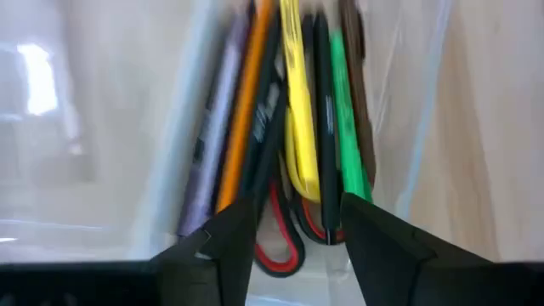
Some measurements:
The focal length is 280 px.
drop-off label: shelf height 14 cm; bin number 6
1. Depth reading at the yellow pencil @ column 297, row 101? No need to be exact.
Roughly 6 inches from the viewpoint.
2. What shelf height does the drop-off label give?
The label gives a shelf height of 14 cm.
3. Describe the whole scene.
A clear container holds a bunch of pens and other long, thin items in colours such as purple, orange, yellow, black, green and brown, along with scissors that have red and black handles. Two dark gripper fingers reach in from the bottom of the picture. A pale wood-like surface is visible on the right.
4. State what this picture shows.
A dark gripper is positioned over a clear container of colourful pens and scissors.
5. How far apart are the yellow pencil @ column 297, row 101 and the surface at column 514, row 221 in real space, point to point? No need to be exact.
It's about 7 inches.
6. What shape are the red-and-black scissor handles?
Rounded loops
